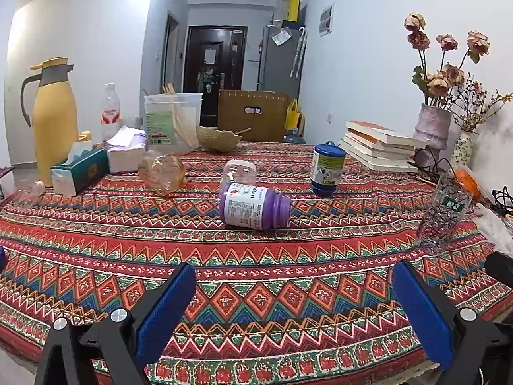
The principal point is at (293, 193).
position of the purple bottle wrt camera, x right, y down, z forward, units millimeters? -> (-55, 16, 329)
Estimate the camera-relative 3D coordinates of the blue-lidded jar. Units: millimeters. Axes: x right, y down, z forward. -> (68, -67, 447)
